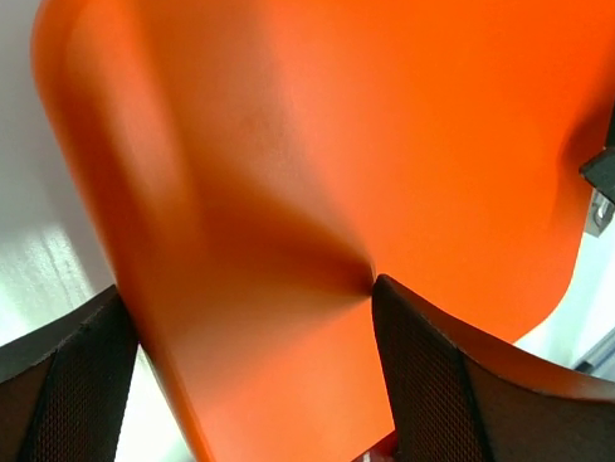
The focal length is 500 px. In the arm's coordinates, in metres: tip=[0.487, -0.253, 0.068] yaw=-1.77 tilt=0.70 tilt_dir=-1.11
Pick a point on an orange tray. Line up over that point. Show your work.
Orange tray: pixel (296, 108)
Where the gripper would land: (256, 286)
Gap right in the image ≈ -0.001 m
Gap up in the image ≈ 0.058 m
Image right, in the arm's axes = (cos(yaw), sin(yaw)) = (cos(-1.77), sin(-1.77)) = (-0.198, -0.980)
Image up, in the arm's axes = (-sin(yaw), cos(yaw)) = (0.980, -0.198)
Move = gap right · image right + gap up · image up = -0.001 · (-0.198, -0.980) + 0.058 · (0.980, -0.198) = (0.057, -0.011) m
New position = tip + move = (0.487, -0.253) + (0.057, -0.011) = (0.544, -0.264) m
Distance to move = √(0.057² + (-0.011)²) = 0.058 m
Lined up before moving (within 0.02 m)? 0.058 ≥ 0.02, so no
